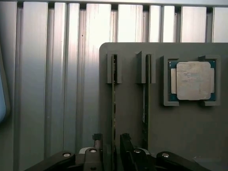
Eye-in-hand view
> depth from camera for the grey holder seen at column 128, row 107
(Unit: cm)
18.8 cm.
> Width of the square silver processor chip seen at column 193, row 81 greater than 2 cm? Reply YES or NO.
YES.
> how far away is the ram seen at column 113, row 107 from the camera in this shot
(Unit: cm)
16.9 cm.
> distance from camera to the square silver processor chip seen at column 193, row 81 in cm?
17.4 cm.
